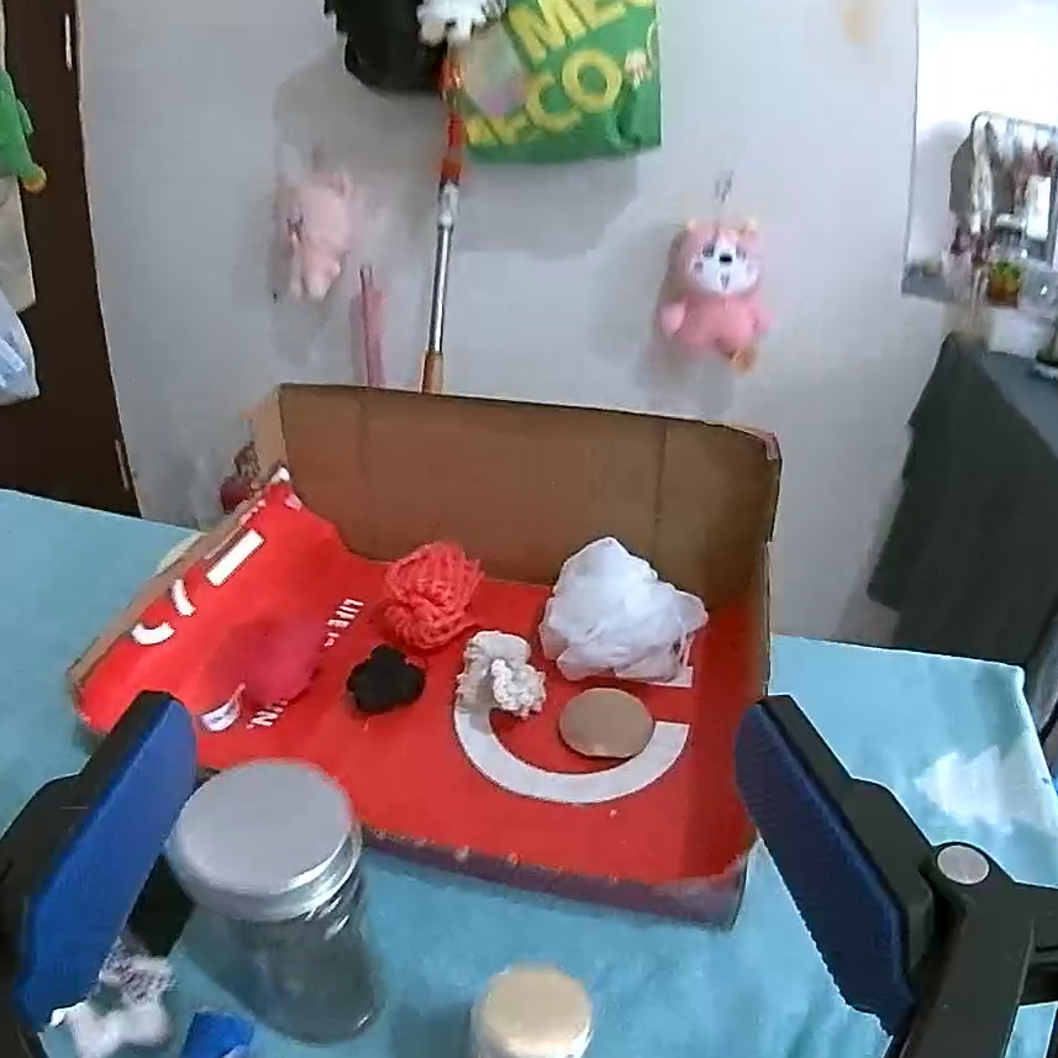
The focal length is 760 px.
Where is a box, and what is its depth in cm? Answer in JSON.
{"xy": [530, 475], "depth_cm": 51.5}
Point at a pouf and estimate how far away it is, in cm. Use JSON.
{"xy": [622, 617], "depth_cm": 43.0}
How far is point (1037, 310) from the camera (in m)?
0.976
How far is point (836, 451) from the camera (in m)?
1.291
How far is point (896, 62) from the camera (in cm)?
95.6
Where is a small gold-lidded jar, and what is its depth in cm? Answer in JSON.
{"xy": [530, 1037], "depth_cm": 19.4}
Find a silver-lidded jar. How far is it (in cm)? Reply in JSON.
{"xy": [283, 908], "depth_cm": 19.9}
